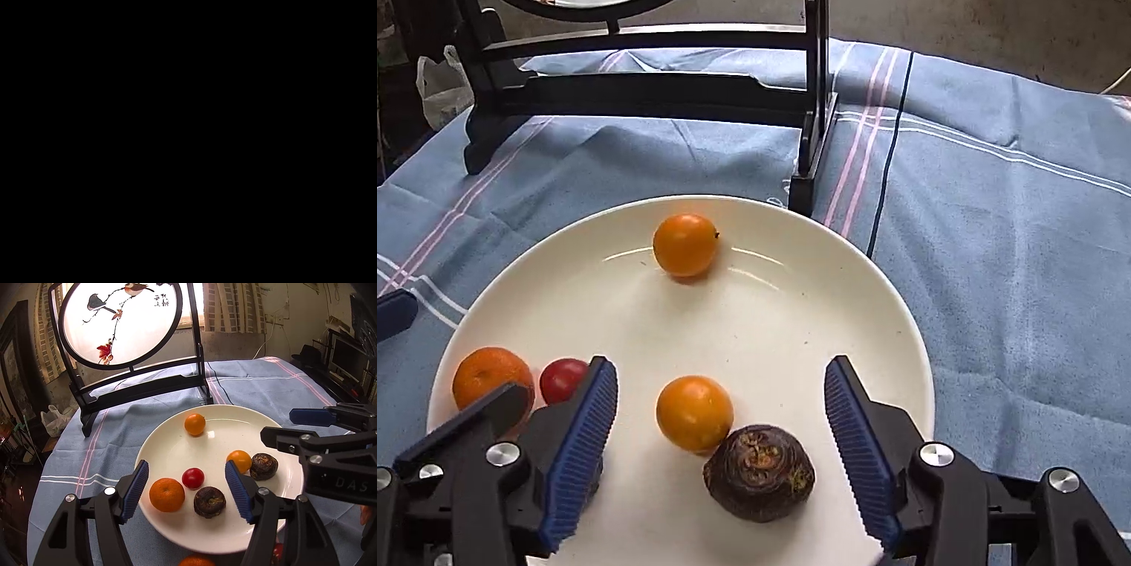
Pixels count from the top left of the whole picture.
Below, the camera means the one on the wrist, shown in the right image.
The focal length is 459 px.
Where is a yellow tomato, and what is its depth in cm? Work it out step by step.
Location: (695, 413)
Opposite edges: (663, 387), (725, 437)
Span in pixels = sqrt((725 - 663)^2 + (437 - 387)^2) = 80 px
Actual span ≈ 3.5 cm
Depth = focal length * actual span / span in pixels = 459 * 3.5 / 80 = 20.1 cm
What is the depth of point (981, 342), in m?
0.229
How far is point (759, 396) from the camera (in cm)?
22.1
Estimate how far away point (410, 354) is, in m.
0.261
